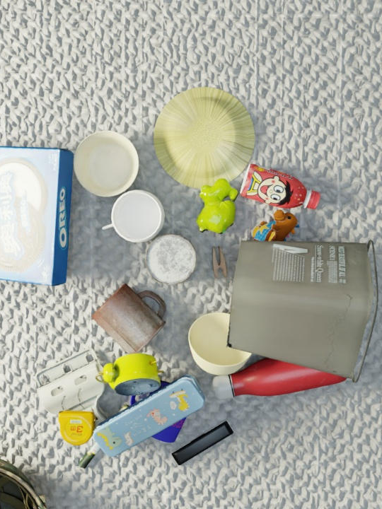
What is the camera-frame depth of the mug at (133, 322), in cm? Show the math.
Edges: (113, 339), (158, 295)
Actual size across the view ≈ 11.5 cm
Size in pixels = √((158 − 113)² + (339 − 295)²) = 63 px
Focal length ≈ 650 px
Depth = focal length × actual size / size in pixels = 650 × 11.5 / 63 = 118.7 cm
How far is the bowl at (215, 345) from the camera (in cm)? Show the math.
Edges: (200, 315), (232, 373)
Actual size across the view ≈ 11.8 cm
Size in pixels = √((232 − 200)² + (373 − 315)²) = 66 px
Depth = focal length × actual size / size in pixels = 650 × 11.8 / 66 = 116.2 cm
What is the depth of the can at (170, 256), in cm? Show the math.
Edges: (145, 259), (196, 259)
Actual size across the view ≈ 9.2 cm
Size in pixels = 196 − 145 = 51 px
Depth = focal length × actual size / size in pixels = 650 × 9.2 / 51 = 117.3 cm
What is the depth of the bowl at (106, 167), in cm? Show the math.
Edges: (106, 130), (106, 197)
Actual size across the view ≈ 11.9 cm
Size in pixels = 197 − 130 = 67 px
Depth = focal length × actual size / size in pixels = 650 × 11.9 / 67 = 115.4 cm
